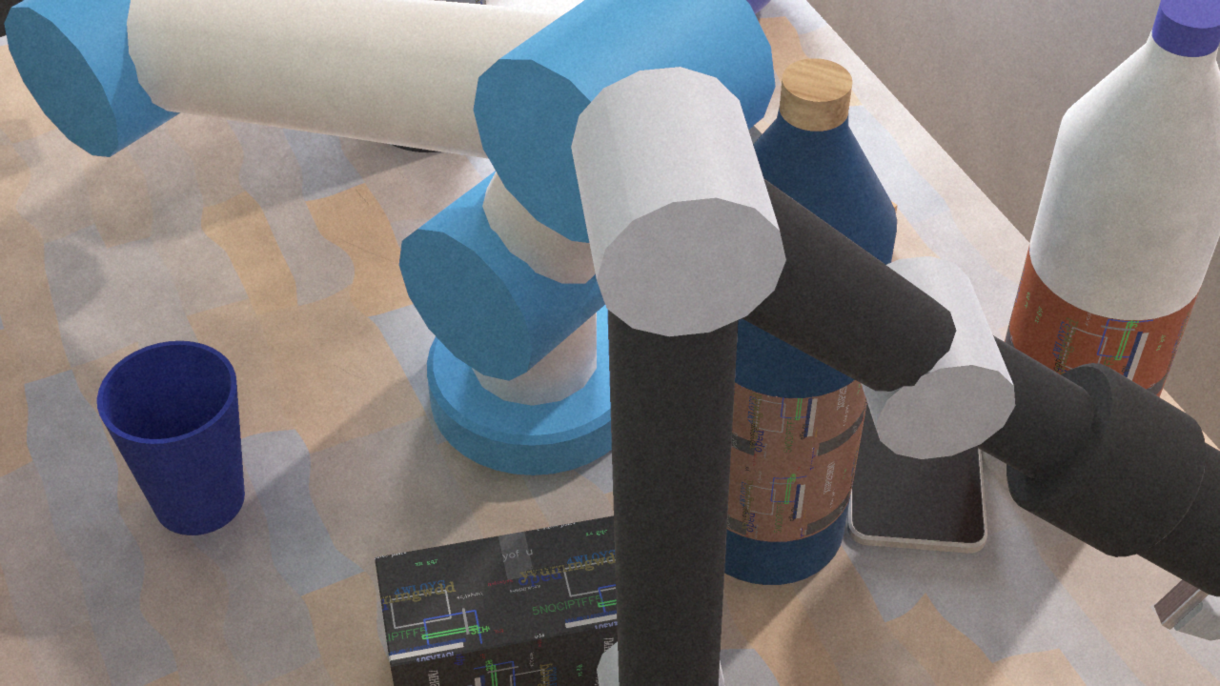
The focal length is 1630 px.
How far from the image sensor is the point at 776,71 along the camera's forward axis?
3.950 feet

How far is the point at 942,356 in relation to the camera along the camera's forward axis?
623mm

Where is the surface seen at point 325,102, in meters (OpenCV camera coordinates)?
(-0.145, -0.123, 0.830)

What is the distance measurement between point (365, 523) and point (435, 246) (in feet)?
0.567

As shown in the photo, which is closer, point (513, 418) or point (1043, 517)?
point (1043, 517)

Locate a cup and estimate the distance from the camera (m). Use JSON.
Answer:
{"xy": [174, 405], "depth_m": 0.912}

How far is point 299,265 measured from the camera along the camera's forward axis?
1.063 m

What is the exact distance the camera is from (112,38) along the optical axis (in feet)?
2.949

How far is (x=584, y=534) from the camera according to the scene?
0.818 metres

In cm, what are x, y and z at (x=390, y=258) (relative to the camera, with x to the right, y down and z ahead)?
(-14.4, -5.5, 106.7)

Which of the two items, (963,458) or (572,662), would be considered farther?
(963,458)

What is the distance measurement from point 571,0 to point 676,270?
0.830m

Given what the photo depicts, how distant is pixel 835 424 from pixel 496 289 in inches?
7.34

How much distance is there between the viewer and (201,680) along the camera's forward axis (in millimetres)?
849

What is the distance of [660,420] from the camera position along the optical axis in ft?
1.770

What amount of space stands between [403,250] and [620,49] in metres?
0.216

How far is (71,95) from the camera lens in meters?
0.929

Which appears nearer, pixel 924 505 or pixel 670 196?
pixel 670 196
